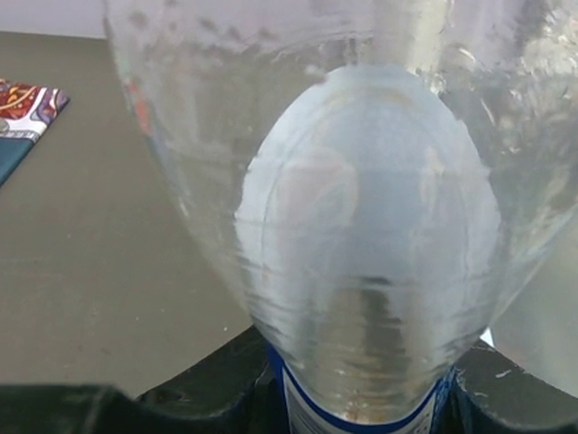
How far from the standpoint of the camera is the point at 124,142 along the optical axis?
2.226 ft

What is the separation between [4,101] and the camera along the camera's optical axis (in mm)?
705

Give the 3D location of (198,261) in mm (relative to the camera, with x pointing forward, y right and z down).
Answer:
(571, -91, 46)

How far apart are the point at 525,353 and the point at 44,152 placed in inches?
22.73

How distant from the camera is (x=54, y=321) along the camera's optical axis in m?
0.52

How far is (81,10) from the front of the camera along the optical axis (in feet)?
2.66

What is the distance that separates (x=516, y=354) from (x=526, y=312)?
55 millimetres

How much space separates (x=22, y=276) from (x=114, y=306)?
98 millimetres

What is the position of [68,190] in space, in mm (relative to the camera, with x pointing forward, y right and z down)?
(626, -241, -28)

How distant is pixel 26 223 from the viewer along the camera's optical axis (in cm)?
59.4

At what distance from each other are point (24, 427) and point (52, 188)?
25.13 inches

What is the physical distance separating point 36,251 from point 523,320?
1.650 feet

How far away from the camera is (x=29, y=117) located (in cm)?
69.0

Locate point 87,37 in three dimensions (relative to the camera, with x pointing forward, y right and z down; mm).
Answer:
(809, -285, -255)

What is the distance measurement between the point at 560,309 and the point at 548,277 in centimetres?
4.0

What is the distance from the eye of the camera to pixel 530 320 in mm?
533

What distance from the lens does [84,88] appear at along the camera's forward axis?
0.74m

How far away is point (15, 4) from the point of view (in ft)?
2.67
